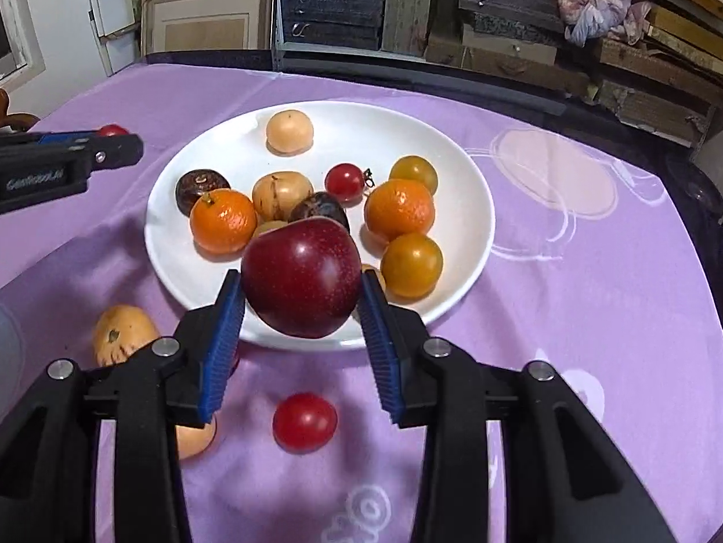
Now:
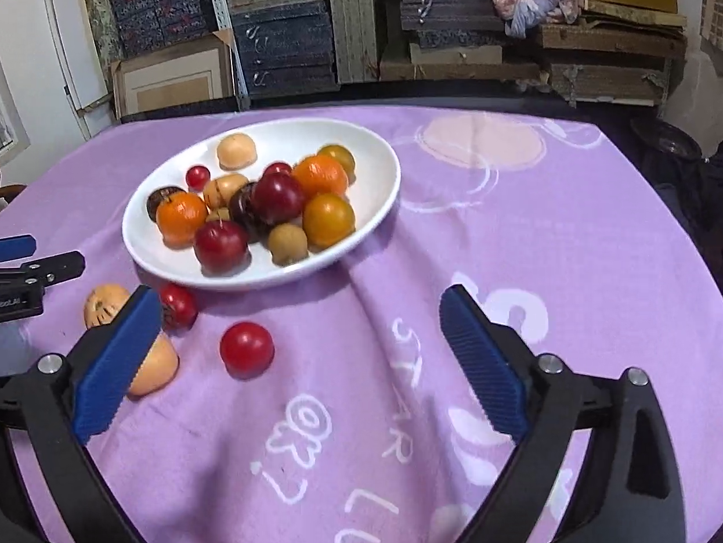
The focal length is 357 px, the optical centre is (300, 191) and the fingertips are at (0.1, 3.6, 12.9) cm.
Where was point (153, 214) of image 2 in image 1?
[185, 208]
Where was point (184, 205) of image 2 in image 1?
[229, 210]
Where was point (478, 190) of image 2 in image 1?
[557, 239]
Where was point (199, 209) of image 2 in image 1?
[248, 217]
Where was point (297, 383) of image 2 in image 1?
[361, 468]
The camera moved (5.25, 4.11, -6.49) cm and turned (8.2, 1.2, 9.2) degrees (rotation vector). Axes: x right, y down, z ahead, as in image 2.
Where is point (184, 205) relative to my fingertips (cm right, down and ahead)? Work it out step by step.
Same point in image 1: (229, 210)
Lens distortion: small
Corrected for the turn = (229, 210) rotated by (-8.2, -1.2, -9.2) degrees = (228, 274)
Shift in y = 274 − 205 = 69 px
Pixels from centre = 274 − 191 = 83 px
Depth = (focal length × move down − pixels from centre × move ahead) / shift = (357 × 4.11 − 83 × (-6.49)) / 69 = (1467.27 − (-538.67)) / 69 = 2005.94 / 69 = 29.1 cm
Right of the camera ≈ -9.9 cm
Down from the camera ≈ 1.2 cm
Offset = (right, down, depth) − fingertips = (-9.9, 1.2, 29.1) − (0.1, 3.6, 12.9) = (-10.0, -2.4, 16.2) cm
Between the fingers? no
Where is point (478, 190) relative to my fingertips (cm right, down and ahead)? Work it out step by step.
Same point in image 1: (557, 239)
Lens distortion: too large to triangulate
Estimated depth ≈ 30.5 cm
Right of the camera ≈ 16.7 cm
Down from the camera ≈ -0.1 cm
Offset = (right, down, depth) − fingertips = (16.7, -0.1, 30.5) − (0.1, 3.6, 12.9) = (16.6, -3.7, 17.6) cm
Between the fingers? no
